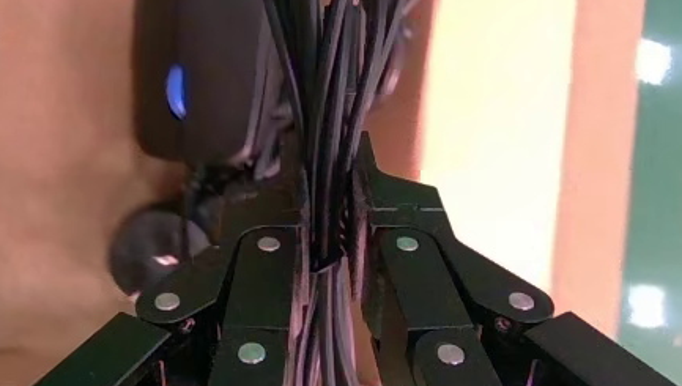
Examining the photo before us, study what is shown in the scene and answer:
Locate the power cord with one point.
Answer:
(341, 33)

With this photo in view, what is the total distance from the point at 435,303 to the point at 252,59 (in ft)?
0.471

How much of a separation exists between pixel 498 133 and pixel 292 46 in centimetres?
25.3

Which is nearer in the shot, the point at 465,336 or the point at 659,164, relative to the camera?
the point at 465,336

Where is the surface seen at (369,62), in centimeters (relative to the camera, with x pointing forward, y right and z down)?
(14.3, 0.6, -2.7)

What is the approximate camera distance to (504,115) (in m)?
0.380

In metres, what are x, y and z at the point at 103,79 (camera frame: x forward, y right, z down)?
(0.248, -0.089, -0.042)

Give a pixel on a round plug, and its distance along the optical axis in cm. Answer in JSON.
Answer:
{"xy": [148, 238], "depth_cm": 24.4}

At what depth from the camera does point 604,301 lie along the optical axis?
0.442m

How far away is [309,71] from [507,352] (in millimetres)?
67

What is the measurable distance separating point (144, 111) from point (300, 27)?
132 mm

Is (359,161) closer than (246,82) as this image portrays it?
Yes

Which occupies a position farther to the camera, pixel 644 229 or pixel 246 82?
pixel 644 229

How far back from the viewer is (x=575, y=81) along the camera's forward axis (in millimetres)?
420

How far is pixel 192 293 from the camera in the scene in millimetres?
104

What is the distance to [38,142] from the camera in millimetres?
235

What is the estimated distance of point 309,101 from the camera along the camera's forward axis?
139mm

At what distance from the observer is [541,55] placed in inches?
15.60

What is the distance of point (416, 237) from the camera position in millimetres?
118
